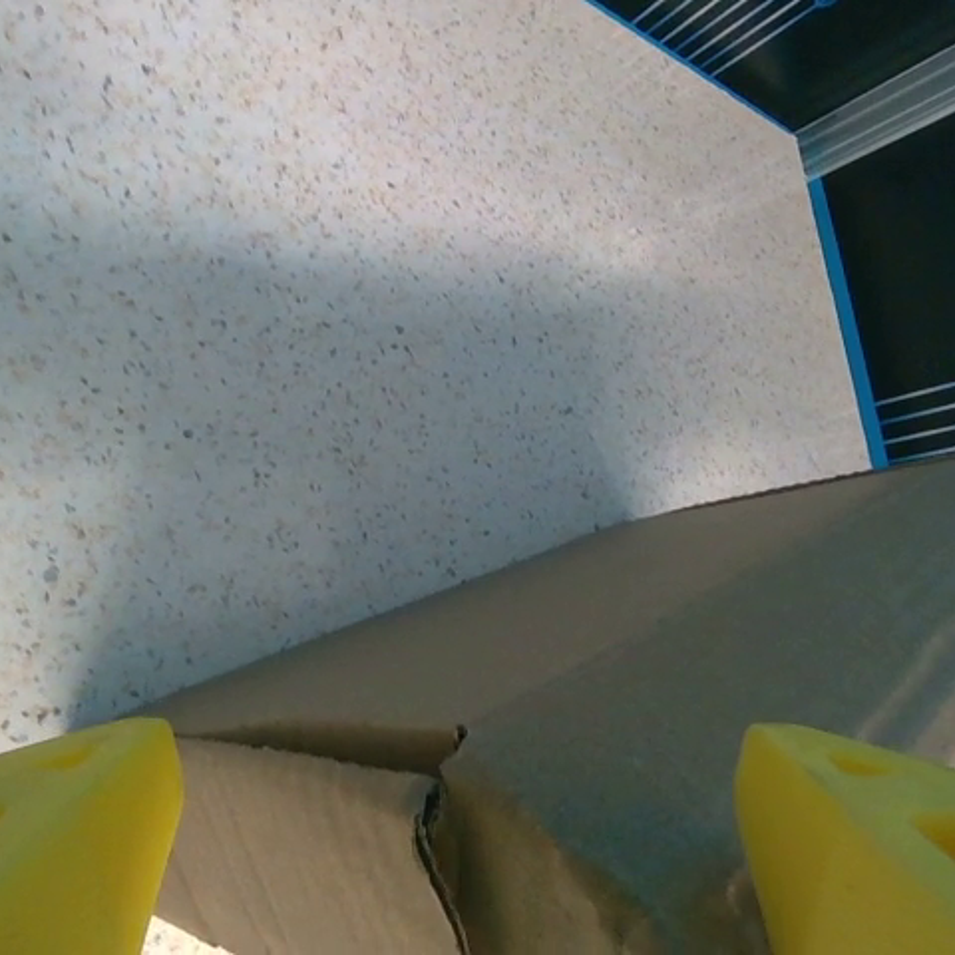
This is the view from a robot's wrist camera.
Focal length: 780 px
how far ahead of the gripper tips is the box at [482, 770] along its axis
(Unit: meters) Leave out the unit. 0.006
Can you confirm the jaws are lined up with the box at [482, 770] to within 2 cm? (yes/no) Yes
